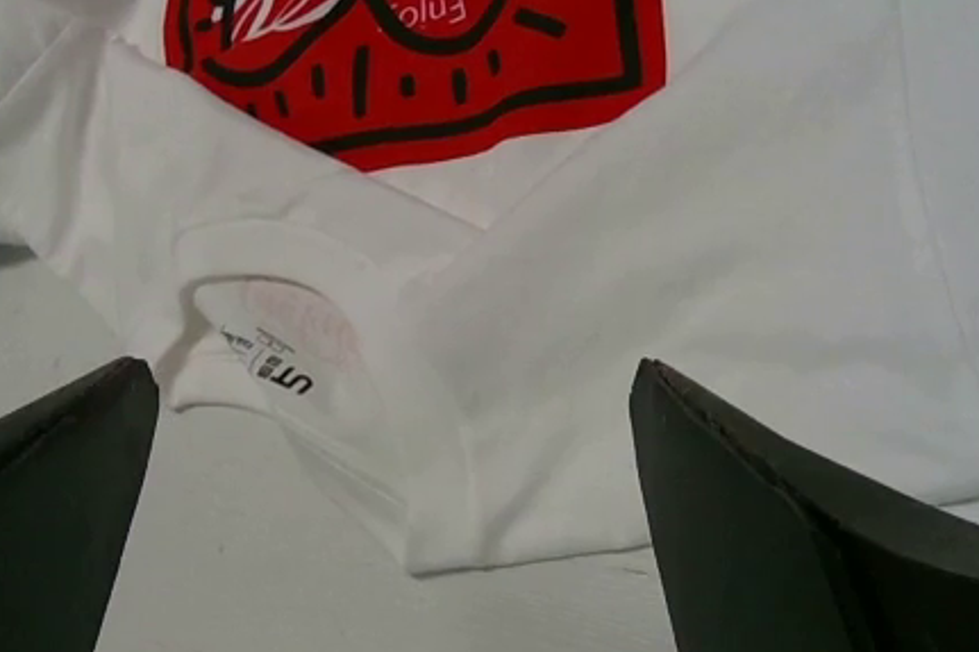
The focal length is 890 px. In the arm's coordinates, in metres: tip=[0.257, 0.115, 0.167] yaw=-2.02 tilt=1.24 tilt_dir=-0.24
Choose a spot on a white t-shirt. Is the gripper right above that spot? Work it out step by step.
White t-shirt: pixel (437, 73)
Spot straight below the gripper: (664, 461)
Error right in the picture ≈ -0.078 m
Error up in the picture ≈ 0.153 m
Picture right, in the arm's axes = (cos(yaw), sin(yaw)) = (cos(-2.02), sin(-2.02)) = (-0.434, -0.901)
Picture up, in the arm's axes = (-sin(yaw), cos(yaw)) = (0.901, -0.434)
Move = error right × picture right + error up × picture up = -0.078 × (-0.434, -0.901) + 0.153 × (0.901, -0.434) = (0.172, 0.004) m
Goal = tip + move = (0.257, 0.115) + (0.172, 0.004) = (0.429, 0.119) m
Distance to move = √(0.172² + 0.004²) = 0.172 m
Lined up (within 0.02 m)? 0.172 ≥ 0.02, so no
